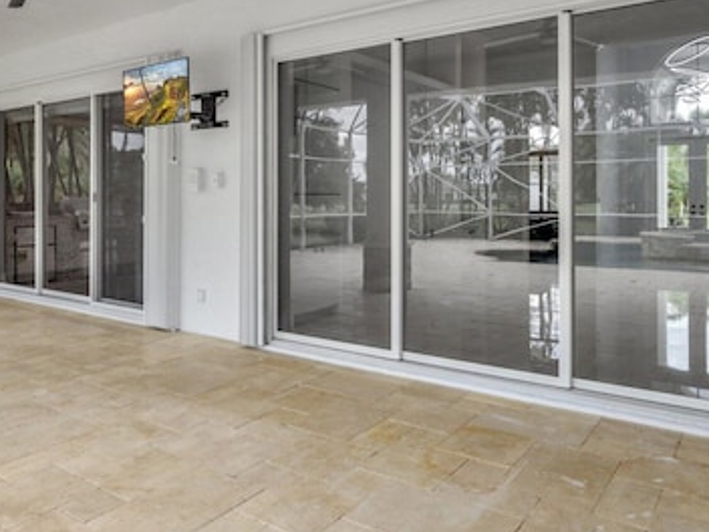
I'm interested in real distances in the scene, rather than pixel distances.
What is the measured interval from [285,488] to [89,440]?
1159 millimetres

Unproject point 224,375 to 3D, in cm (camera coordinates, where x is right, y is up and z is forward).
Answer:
(-90, -75, 439)

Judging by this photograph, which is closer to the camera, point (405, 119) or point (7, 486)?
point (7, 486)

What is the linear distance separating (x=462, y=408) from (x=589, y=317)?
3.05 ft

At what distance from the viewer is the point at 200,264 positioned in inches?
216

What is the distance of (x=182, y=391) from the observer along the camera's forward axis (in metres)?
4.02

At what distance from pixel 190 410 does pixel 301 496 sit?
124 centimetres

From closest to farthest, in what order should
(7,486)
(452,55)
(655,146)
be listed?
(7,486)
(655,146)
(452,55)

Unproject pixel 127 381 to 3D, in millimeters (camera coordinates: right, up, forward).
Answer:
(-1516, -762, 4222)

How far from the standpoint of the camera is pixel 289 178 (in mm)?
5008

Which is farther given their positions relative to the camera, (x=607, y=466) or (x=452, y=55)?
(x=452, y=55)

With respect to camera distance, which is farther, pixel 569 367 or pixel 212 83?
pixel 212 83

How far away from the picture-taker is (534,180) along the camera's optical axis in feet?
12.6

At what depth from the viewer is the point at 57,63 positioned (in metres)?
6.56

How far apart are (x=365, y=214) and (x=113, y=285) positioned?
3.26 metres

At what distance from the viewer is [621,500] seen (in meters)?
2.68

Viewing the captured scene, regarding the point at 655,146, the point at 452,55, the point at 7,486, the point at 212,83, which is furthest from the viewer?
the point at 212,83

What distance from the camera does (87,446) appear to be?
3.17 metres

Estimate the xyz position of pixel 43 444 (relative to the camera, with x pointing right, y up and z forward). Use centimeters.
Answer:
(-156, -88, 318)

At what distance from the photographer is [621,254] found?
3625 millimetres

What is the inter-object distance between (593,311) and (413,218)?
4.33ft

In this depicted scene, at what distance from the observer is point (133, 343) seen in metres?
5.28

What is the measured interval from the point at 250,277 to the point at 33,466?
2.34 meters
